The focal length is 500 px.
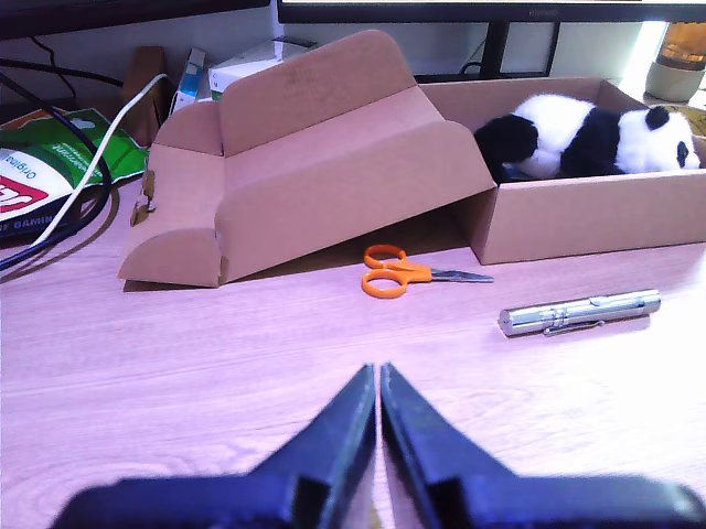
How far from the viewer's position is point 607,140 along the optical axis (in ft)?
1.330

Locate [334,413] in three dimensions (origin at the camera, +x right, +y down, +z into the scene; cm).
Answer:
(-0.6, 2.8, 10.1)

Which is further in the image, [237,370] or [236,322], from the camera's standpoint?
[236,322]

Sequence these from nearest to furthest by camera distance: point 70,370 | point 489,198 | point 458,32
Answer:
1. point 70,370
2. point 489,198
3. point 458,32

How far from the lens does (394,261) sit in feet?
1.209

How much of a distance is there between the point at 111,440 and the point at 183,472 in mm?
44

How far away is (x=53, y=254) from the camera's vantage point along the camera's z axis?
37.0cm

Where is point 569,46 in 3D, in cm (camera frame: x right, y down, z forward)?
(28.4, -31.8, 69.9)

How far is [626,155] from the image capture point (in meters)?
0.400

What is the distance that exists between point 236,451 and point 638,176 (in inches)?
12.48

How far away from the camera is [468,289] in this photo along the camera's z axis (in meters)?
0.357

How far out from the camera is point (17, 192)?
15.49 inches

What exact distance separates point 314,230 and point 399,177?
6.7cm

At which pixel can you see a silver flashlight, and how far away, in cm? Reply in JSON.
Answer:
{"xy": [578, 312], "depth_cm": 32.2}

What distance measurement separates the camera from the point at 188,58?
570 millimetres

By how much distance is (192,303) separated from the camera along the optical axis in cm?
33.5

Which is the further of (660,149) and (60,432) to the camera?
(660,149)

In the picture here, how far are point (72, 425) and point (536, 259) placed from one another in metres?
0.324
